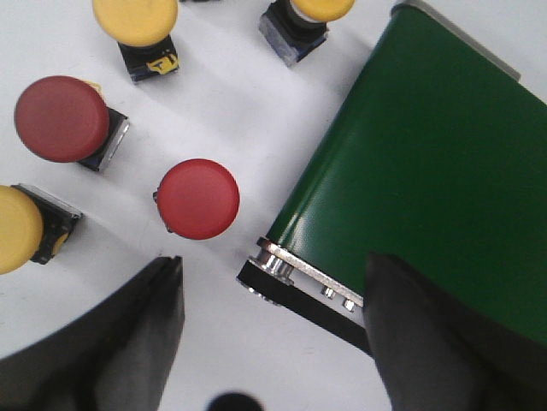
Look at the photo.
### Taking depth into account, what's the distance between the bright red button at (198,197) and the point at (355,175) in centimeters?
8.2 cm

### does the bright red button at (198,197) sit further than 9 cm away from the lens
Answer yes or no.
yes

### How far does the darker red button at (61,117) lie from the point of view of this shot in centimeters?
18.5 cm

